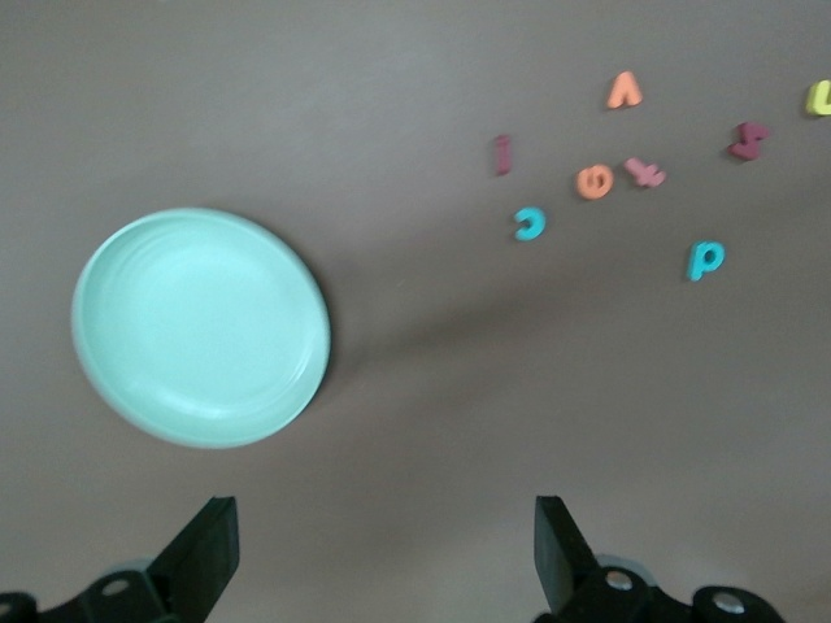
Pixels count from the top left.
jaw alignment to the green plate seen at (203, 326)	Left by 17.0 centimetres and up by 3.2 centimetres.
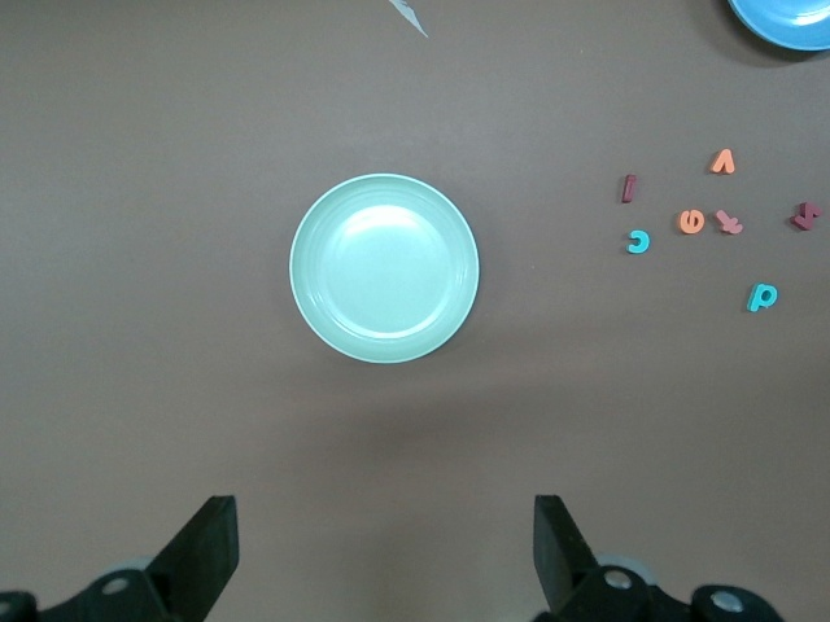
jaw alignment to the green plate seen at (384, 268)	Left by 2.8 centimetres and up by 8.0 centimetres.
